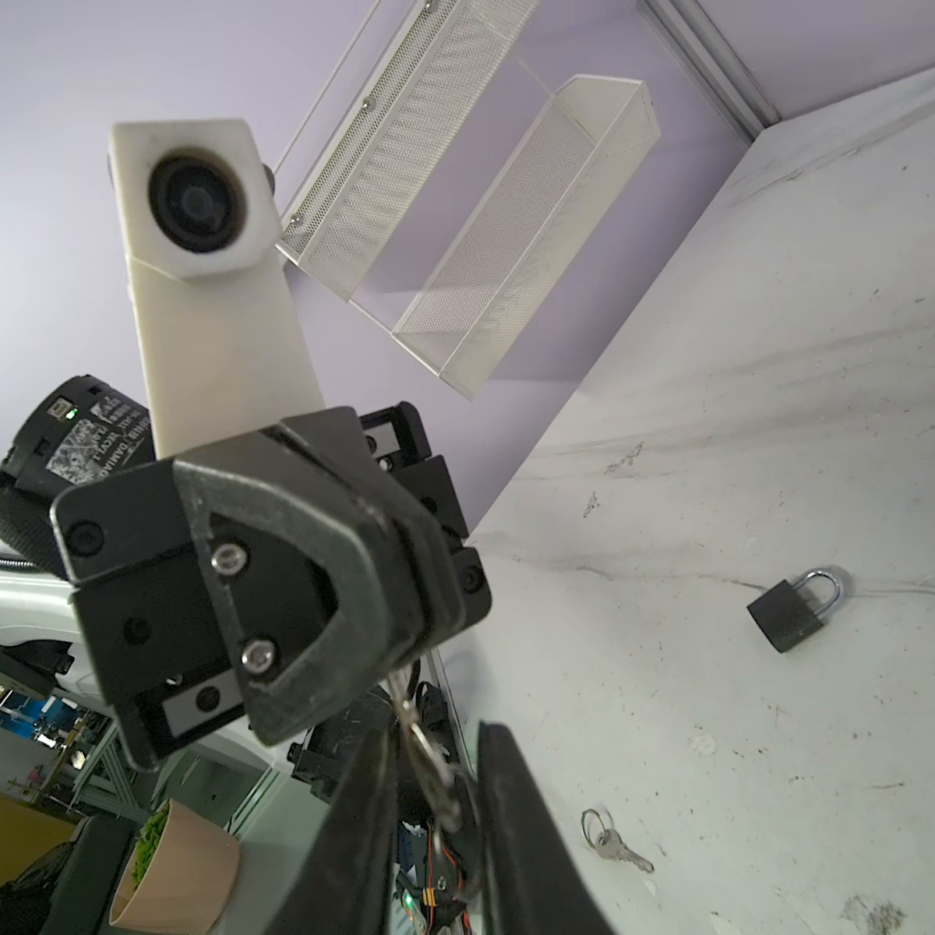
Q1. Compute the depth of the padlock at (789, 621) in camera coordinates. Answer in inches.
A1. 12.0 inches from the camera.

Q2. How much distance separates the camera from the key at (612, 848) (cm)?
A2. Depth: 32.7 centimeters.

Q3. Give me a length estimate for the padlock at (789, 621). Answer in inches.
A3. Around 2.1 inches, longest side.

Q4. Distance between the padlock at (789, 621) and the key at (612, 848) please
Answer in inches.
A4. Just about 6.7 inches.

